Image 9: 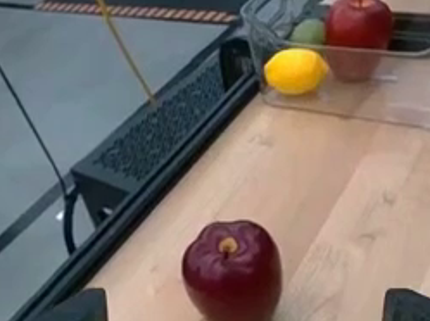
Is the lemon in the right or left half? right
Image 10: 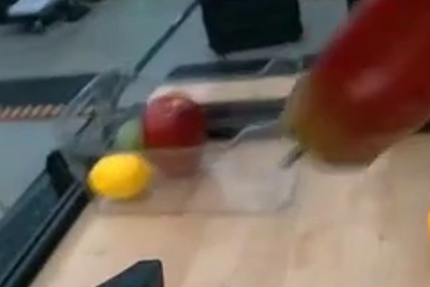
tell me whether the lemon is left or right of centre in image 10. left
